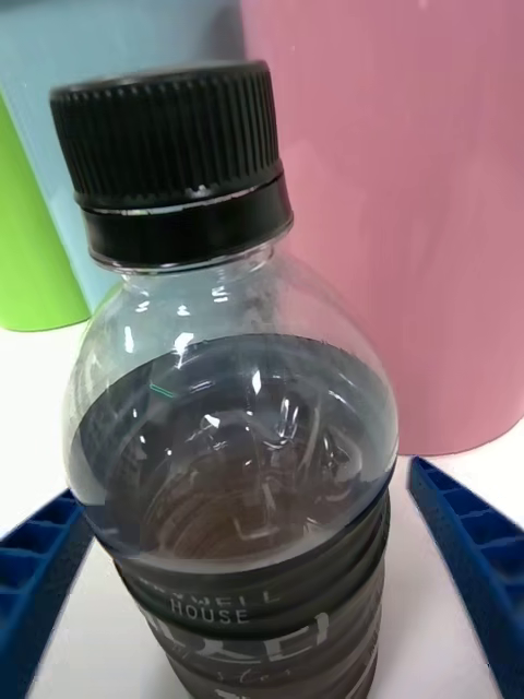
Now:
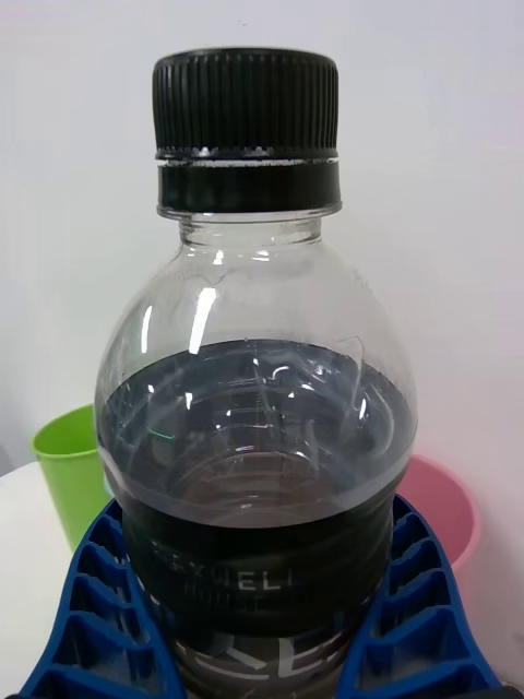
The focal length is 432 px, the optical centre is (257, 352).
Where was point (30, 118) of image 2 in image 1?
out of view
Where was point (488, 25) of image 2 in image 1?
out of view
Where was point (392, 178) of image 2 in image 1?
out of view
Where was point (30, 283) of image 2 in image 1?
out of view
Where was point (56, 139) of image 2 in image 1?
out of view
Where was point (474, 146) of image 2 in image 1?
out of view
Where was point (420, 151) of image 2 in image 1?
out of view
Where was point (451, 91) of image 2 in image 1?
out of view
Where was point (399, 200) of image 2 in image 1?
out of view
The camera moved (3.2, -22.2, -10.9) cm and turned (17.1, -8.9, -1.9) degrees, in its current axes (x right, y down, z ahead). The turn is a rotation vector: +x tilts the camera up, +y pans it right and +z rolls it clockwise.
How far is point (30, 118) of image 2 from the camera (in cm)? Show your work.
In image 1: out of view, so can't triangulate
Depth ~ 55.5 cm
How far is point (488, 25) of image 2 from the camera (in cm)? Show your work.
In image 1: out of view, so can't triangulate
Depth ~ 25.0 cm
